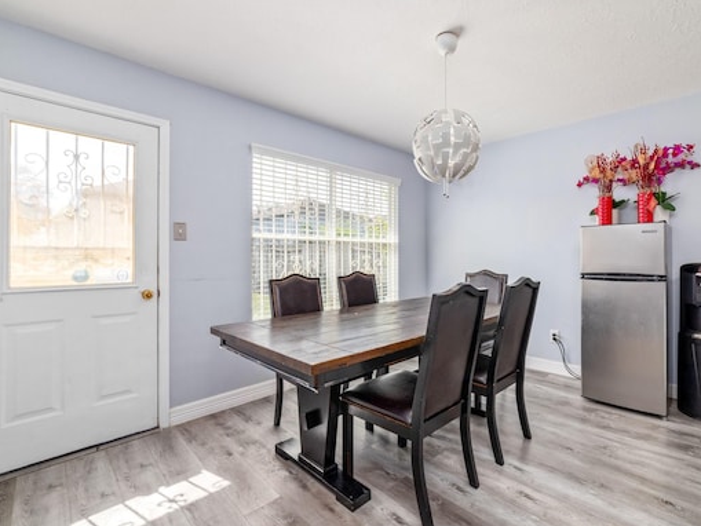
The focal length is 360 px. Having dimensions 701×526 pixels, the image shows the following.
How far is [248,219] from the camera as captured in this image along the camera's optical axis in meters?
3.11

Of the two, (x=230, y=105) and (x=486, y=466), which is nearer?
(x=486, y=466)

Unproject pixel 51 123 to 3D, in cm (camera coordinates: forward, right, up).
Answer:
(222, -174, 82)

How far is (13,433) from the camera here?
211cm

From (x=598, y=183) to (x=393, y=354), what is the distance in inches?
106

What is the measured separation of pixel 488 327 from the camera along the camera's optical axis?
2.28 metres

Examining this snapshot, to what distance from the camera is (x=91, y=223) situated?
2.37 meters

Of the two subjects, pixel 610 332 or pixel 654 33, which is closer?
pixel 654 33

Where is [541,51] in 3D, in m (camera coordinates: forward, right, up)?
(2.21, 1.23, 1.35)

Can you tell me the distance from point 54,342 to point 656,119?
474cm

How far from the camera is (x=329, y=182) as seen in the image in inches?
148

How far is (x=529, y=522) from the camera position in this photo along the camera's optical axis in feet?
5.18

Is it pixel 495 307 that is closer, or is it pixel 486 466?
pixel 486 466

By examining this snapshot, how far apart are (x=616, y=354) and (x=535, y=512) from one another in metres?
1.74

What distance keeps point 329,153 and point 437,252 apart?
76.5 inches

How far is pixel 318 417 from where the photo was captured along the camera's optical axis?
6.58ft

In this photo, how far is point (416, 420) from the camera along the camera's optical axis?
1588 mm

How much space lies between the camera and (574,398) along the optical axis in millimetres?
2936

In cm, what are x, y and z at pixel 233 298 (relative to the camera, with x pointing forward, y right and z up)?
(302, -95, -29)

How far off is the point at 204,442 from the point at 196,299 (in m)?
1.00

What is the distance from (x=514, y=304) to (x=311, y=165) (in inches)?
92.3
